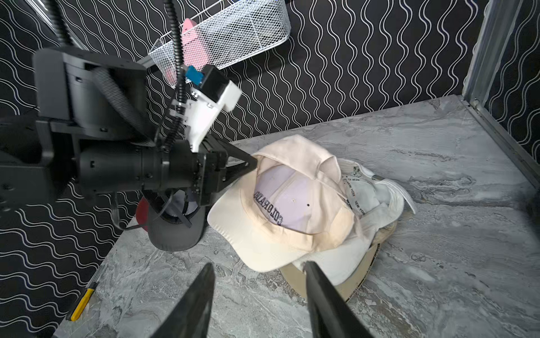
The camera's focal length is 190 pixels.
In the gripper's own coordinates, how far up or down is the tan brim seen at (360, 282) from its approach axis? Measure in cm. 23.5 cm down.
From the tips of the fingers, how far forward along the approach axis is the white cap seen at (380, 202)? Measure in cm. 24.8 cm.
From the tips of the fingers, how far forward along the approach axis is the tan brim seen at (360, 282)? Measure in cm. 15.2 cm.
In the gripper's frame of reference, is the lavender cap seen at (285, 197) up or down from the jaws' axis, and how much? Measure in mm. 119 mm down.
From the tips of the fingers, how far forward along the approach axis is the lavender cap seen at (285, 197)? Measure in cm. 22.8 cm.
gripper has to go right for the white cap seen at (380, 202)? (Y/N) Y.
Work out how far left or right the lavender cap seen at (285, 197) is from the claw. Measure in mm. 41 mm to the right.
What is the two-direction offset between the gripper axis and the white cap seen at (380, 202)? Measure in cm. 23.6 cm to the right, 14.3 cm down.
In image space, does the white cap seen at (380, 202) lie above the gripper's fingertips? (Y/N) Y.
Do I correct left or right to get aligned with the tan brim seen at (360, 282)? Right.
